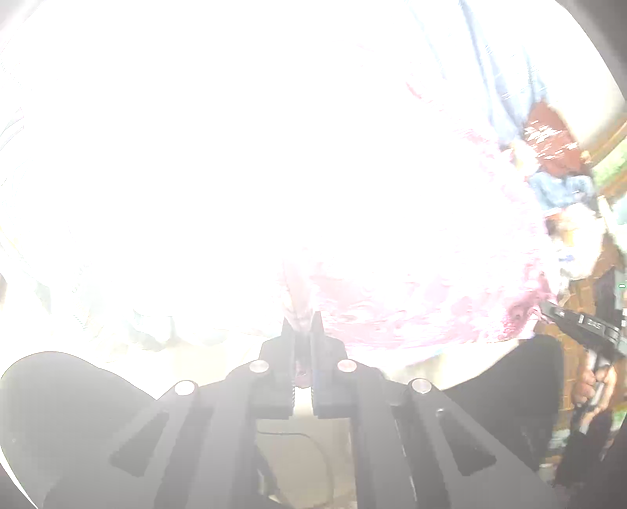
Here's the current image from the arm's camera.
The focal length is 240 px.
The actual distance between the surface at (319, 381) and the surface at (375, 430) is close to 2.7 centimetres.
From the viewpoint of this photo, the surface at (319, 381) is 7.1 centimetres away.
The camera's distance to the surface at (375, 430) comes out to 4.8 centimetres.
